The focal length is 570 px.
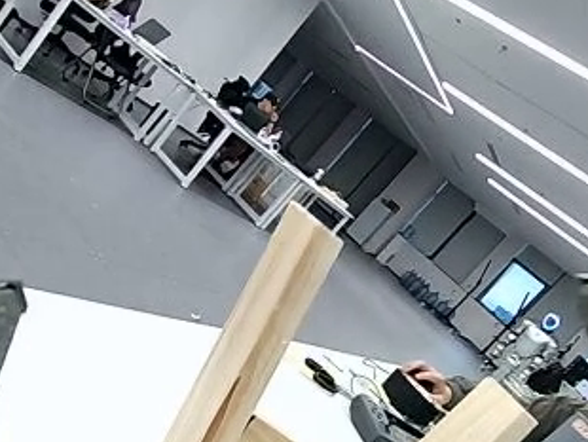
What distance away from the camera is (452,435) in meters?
0.27

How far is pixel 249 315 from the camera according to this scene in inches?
9.22

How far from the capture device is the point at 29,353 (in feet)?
1.34

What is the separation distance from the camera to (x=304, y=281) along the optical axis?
0.22 metres
